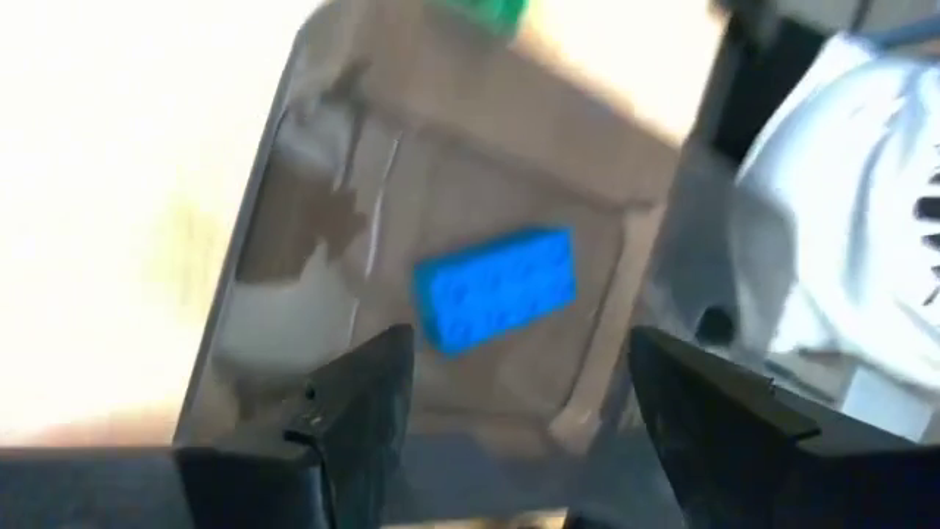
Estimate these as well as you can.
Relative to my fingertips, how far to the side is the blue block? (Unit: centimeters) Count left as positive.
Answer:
0.2
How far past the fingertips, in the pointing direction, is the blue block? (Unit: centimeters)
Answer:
8.8
